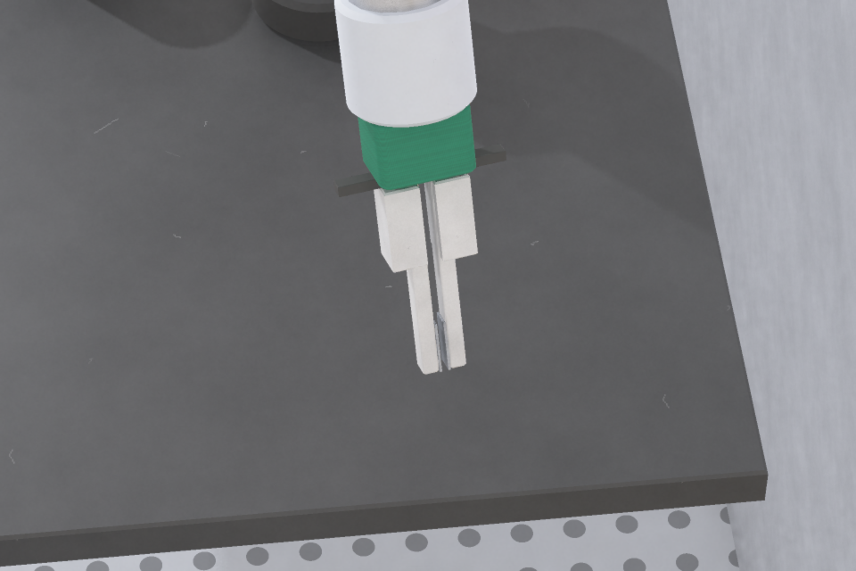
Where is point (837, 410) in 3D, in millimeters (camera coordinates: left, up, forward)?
(-310, -95, 2605)

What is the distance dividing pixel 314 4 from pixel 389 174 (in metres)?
0.513

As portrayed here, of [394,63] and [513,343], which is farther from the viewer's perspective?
[513,343]

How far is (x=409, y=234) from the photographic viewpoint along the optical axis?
177.4 cm

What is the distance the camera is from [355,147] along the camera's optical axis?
2205 millimetres

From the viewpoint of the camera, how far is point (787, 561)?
9.465ft

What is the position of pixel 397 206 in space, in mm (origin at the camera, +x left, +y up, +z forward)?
(16, 40, 1765)

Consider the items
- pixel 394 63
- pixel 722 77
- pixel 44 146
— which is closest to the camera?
pixel 394 63

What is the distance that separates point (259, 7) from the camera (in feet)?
7.440

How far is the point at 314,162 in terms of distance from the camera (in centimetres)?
219.7

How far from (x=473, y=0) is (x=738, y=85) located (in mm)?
688

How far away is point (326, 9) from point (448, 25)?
0.540 metres

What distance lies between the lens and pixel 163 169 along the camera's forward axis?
219.3cm

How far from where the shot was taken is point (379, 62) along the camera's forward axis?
1.709 meters

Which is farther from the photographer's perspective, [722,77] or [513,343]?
[722,77]

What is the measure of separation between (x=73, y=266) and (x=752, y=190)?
918 millimetres

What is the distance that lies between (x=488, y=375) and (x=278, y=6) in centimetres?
31.5

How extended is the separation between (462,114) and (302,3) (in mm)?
518

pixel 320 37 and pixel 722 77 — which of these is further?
pixel 722 77

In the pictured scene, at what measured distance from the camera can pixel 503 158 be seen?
1778 mm

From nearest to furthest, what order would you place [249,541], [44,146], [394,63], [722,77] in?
[394,63] < [249,541] < [44,146] < [722,77]

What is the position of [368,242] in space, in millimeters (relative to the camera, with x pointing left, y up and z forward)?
(37, 27, 2154)

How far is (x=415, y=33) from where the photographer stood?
1700mm
